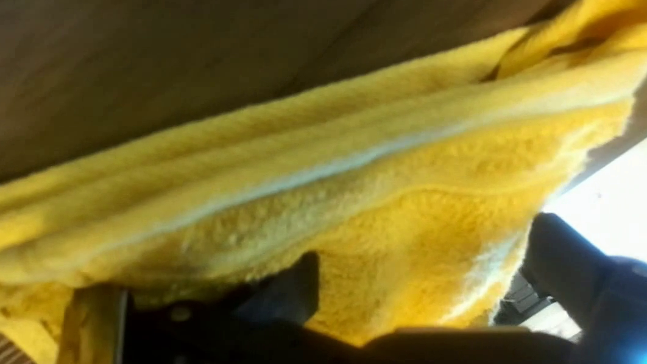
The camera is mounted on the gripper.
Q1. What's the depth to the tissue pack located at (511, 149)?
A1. I don't see the tissue pack anywhere in the frame.

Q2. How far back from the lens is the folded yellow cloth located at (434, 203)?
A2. ~130 mm

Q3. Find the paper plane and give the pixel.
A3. I don't see the paper plane anywhere in the frame.

